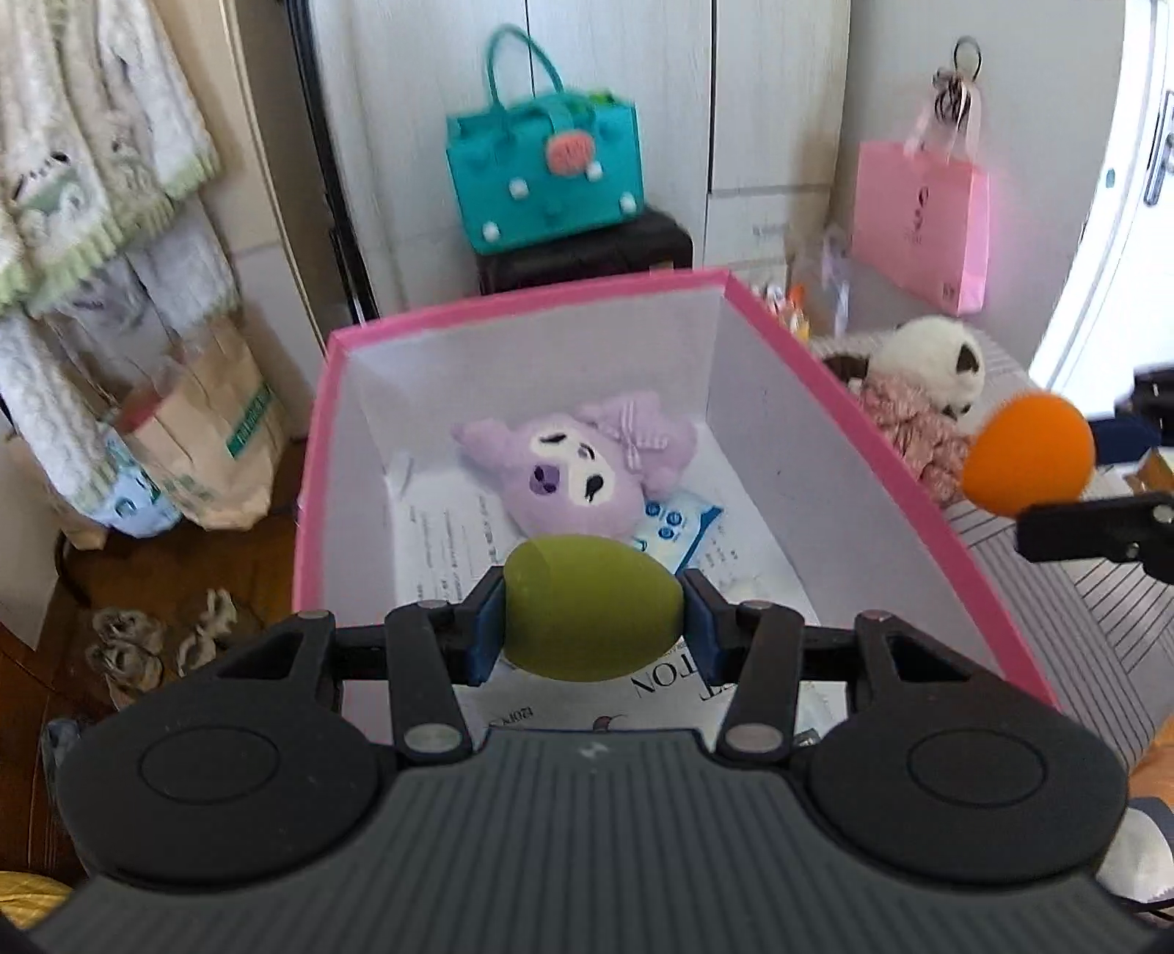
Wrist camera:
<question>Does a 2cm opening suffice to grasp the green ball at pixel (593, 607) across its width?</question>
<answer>No</answer>
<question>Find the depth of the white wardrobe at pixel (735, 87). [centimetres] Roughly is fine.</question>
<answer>89cm</answer>
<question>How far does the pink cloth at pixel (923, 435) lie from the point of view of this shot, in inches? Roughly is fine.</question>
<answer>12in</answer>
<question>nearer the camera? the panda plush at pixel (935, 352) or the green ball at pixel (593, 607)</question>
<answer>The green ball</answer>
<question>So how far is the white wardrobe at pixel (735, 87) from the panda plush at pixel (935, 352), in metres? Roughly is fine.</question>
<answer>0.88m</answer>
